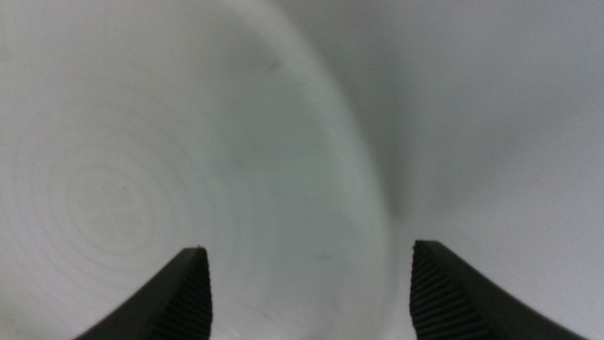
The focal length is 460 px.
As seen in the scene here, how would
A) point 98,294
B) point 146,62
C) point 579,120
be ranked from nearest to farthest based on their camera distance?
point 579,120
point 146,62
point 98,294

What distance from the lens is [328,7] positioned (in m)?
0.12

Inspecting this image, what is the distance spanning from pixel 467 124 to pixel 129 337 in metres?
0.10

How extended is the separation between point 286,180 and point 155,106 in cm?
4.8

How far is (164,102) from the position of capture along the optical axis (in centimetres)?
14.3

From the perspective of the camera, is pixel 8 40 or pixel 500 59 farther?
pixel 8 40

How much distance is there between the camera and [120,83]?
0.14m

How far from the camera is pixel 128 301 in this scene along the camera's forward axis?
0.300 feet

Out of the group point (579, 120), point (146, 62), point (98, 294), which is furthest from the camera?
point (98, 294)

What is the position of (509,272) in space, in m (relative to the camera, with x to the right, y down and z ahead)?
(0.059, 0.029, 0.133)

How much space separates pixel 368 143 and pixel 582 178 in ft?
0.18

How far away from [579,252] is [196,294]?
0.335ft

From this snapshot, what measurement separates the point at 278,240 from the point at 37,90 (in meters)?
0.10

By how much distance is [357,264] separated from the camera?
5.65 inches

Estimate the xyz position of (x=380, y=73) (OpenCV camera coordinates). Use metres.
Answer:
(0.021, -0.026, 0.125)

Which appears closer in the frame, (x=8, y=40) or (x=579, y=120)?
(x=579, y=120)

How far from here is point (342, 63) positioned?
12.7 cm

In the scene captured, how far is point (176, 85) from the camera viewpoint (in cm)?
14.1

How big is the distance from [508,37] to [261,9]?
0.07m

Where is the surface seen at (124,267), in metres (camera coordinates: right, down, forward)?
(-0.065, 0.036, 0.166)

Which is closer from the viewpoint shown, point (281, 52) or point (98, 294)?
point (281, 52)

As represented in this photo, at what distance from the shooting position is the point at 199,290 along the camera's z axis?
112mm

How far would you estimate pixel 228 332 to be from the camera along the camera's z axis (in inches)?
6.42
